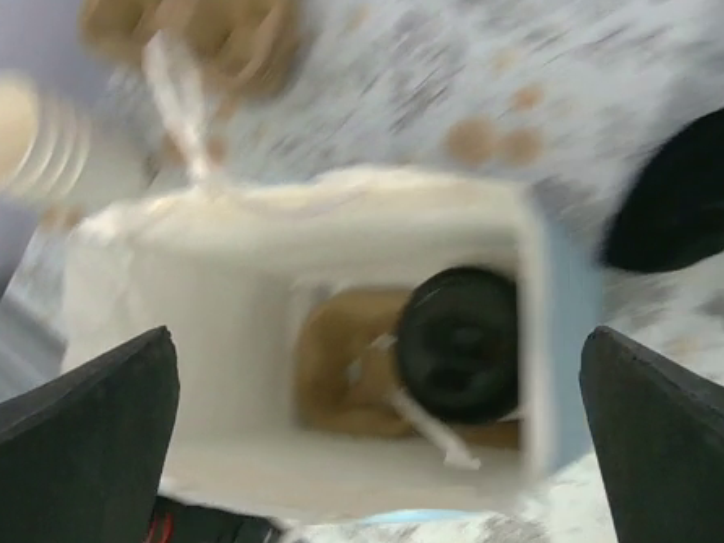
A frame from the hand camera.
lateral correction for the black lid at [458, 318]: right
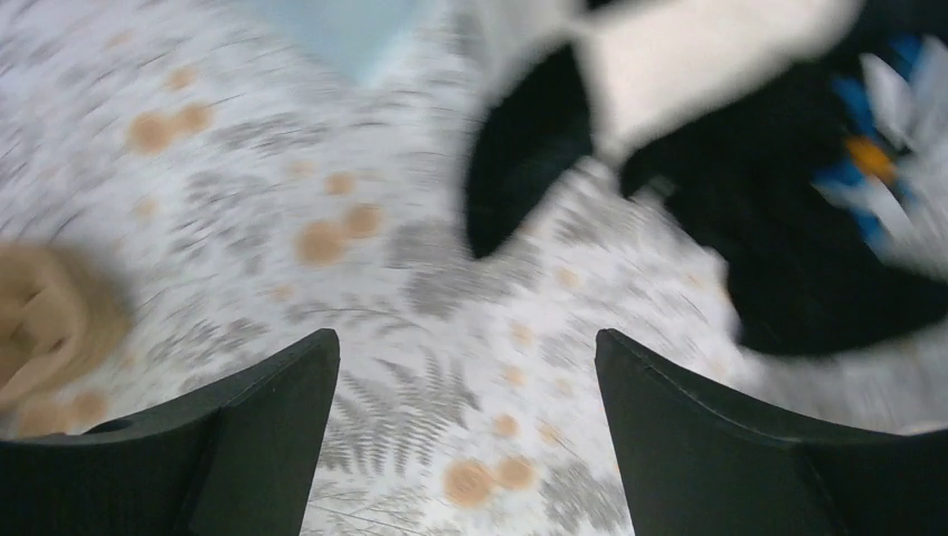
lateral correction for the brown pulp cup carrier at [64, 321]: left
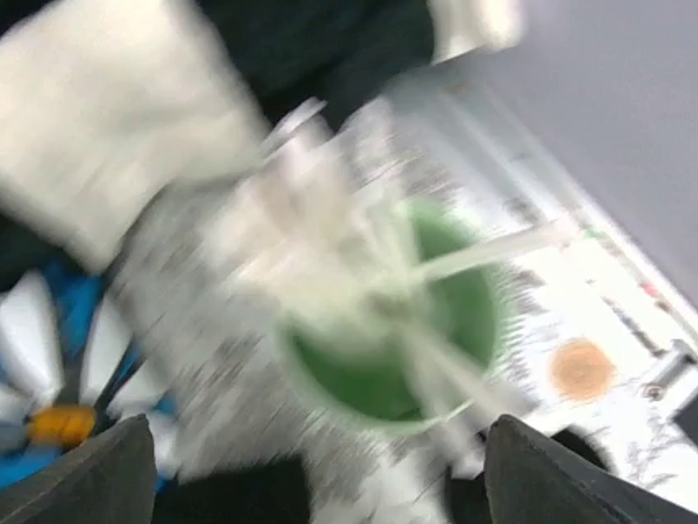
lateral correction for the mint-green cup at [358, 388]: right
